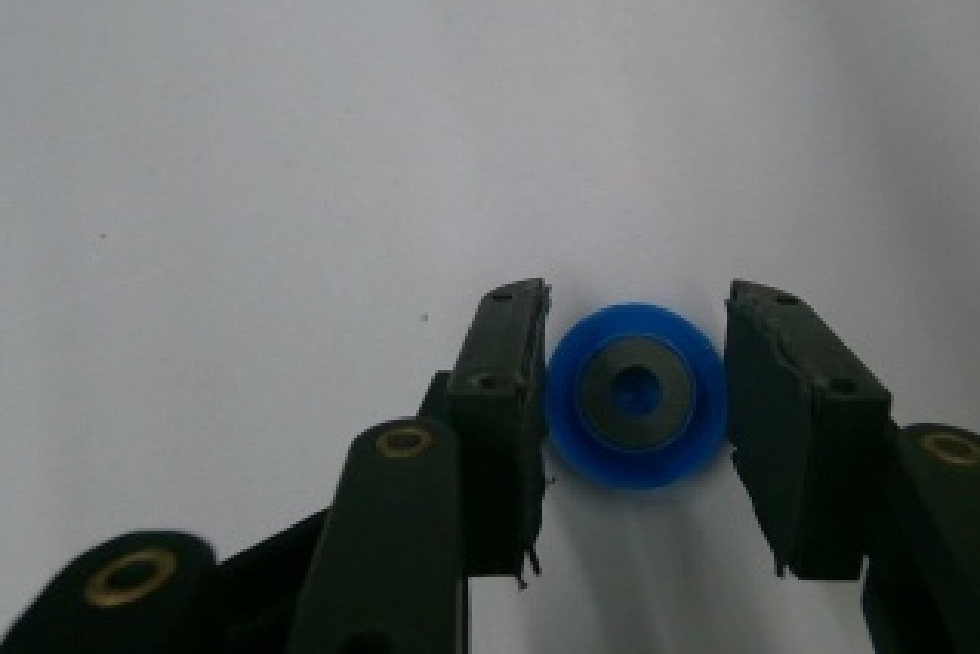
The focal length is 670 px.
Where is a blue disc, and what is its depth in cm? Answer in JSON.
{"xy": [636, 399], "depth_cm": 11.0}
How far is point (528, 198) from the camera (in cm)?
12.5
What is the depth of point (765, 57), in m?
0.132
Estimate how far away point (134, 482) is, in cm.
11.4
